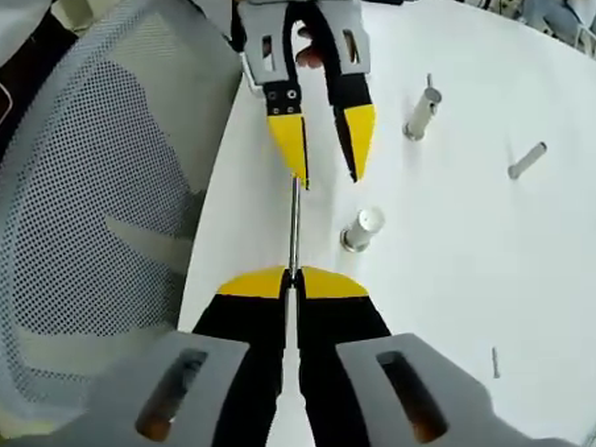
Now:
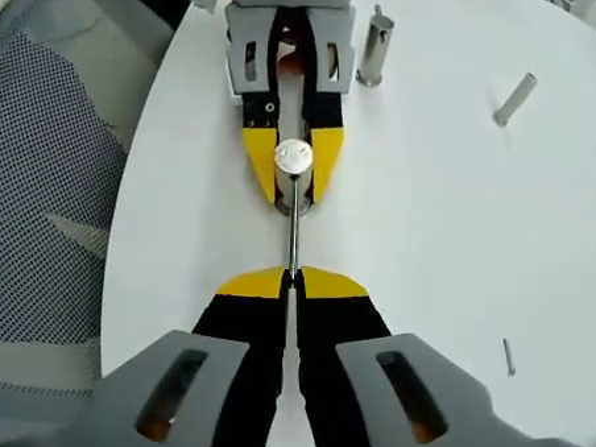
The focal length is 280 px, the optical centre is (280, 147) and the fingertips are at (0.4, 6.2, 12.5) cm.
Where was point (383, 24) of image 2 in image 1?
[432, 98]
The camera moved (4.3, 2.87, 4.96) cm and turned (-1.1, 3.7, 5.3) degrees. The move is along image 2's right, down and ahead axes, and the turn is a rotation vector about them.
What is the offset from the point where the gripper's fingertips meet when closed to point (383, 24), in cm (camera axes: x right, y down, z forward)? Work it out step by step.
Same point in image 1: (432, 98)
Lens distortion: too large to triangulate
Estimated depth ≈ 18.7 cm
Right of the camera ≈ 7.7 cm
Down from the camera ≈ -9.4 cm
Offset = (right, down, depth) − fingertips = (7.7, -9.4, 18.7) − (0.4, 6.2, 12.5) = (7.3, -15.6, 6.2) cm
Is that point where the fingertips would close? no
